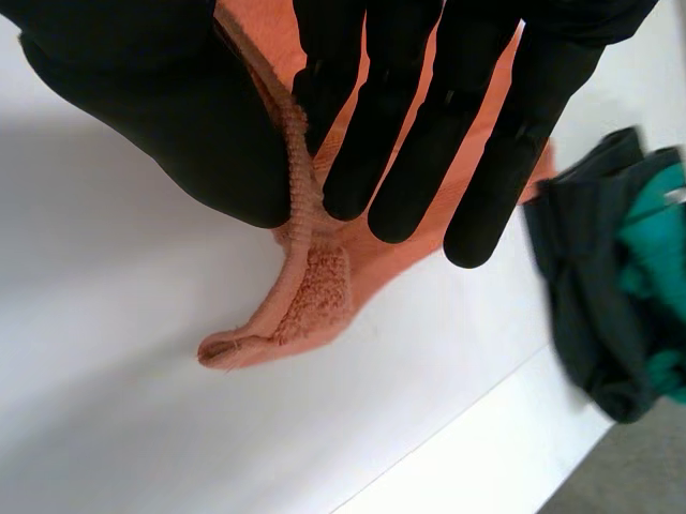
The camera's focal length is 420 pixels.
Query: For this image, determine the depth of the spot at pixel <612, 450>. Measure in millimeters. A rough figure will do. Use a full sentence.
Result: The spot at pixel <612, 450> lies at roughly 874 millimeters from the camera.
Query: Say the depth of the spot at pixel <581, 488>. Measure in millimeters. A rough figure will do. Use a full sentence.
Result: The estimated depth of the spot at pixel <581, 488> from the camera is 969 millimeters.
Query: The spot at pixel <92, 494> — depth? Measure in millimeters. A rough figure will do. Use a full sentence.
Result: Along the camera's viewing axis, the spot at pixel <92, 494> is 190 millimeters out.
